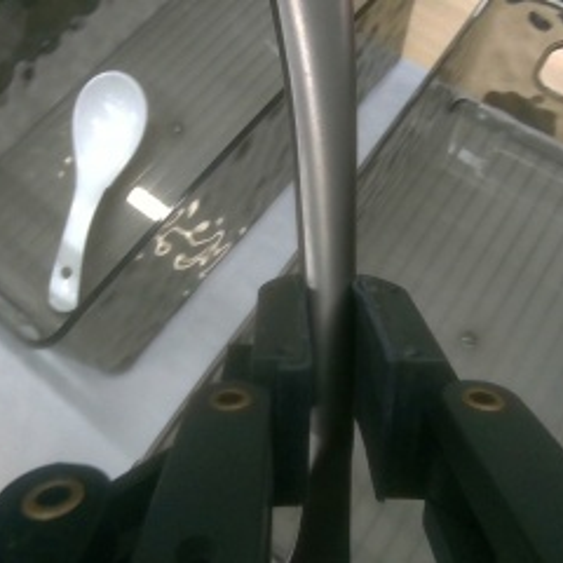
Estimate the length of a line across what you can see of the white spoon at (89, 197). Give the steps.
Physical span ≈ 13.5 cm
Edges: (61, 311), (121, 72)
Span in pixels = √((121 − 61)² + (311 − 72)²) = 246 px
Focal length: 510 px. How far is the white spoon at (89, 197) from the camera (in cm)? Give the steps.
Distance from the camera = focal length × physical span ÷ span in pixels = 510 × 13.5 ÷ 246 = 28.0 cm
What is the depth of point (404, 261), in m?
0.268
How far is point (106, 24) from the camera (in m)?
0.309
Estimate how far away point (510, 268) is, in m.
0.265
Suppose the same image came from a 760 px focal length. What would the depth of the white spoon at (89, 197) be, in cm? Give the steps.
Distance from the camera = focal length × physical span ÷ span in pixels = 760 × 13.5 ÷ 246 = 41.7 cm
